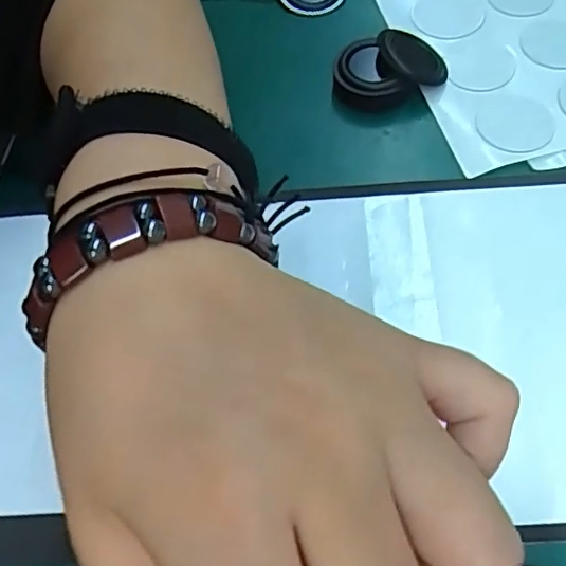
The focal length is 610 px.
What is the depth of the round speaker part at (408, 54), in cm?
28.9
